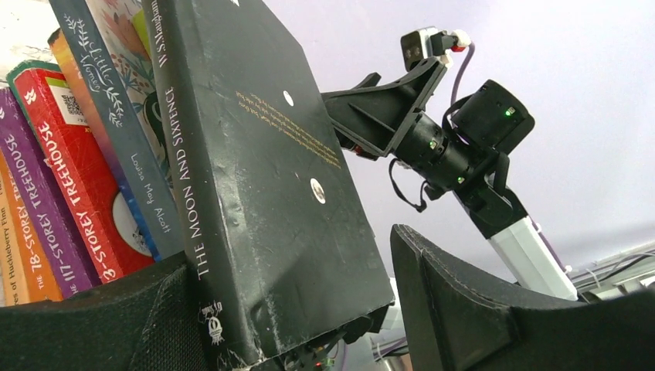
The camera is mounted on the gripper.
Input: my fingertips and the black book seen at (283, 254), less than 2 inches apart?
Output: yes
